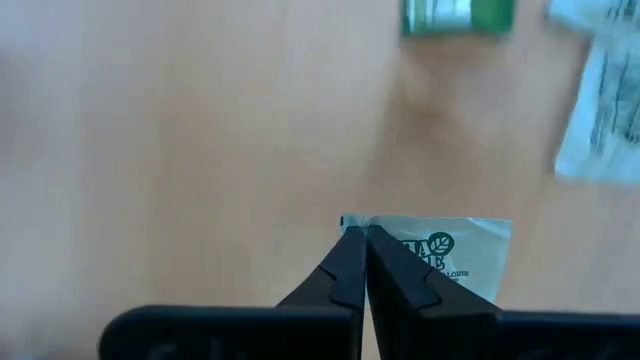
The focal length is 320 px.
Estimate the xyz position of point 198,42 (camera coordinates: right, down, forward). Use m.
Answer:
(-0.053, -0.060, 0.137)

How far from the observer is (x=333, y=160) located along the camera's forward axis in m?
0.14

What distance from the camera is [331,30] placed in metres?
0.13

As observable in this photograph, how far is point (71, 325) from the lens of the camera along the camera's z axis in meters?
0.17

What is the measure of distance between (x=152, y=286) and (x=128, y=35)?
116mm

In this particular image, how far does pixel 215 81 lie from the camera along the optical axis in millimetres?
138

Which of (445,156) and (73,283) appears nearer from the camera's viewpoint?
(445,156)

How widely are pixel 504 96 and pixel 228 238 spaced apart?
0.13 metres

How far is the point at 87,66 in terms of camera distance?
14.5cm

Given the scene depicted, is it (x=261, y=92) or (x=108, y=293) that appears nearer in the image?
(x=261, y=92)

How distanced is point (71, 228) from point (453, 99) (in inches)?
7.31

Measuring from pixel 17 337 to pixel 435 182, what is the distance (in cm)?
22.6

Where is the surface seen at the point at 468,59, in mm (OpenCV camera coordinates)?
(56, -48, 124)

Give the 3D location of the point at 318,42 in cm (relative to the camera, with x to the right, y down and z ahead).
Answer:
(-0.2, -5.7, 13.0)

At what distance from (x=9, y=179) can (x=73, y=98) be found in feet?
0.18

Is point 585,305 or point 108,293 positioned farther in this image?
point 108,293

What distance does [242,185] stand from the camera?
14.3 centimetres

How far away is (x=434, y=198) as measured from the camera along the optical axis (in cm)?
13.3

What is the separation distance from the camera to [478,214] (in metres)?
0.13

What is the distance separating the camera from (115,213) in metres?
0.15

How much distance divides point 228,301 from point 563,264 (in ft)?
0.48
